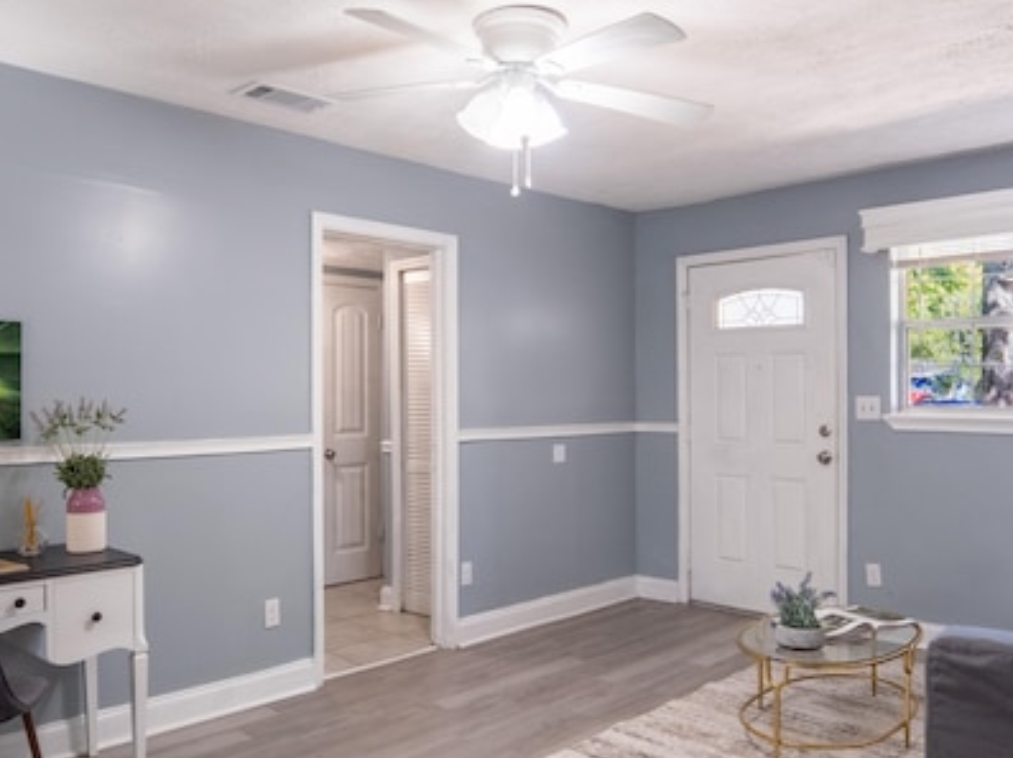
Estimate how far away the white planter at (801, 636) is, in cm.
312.3
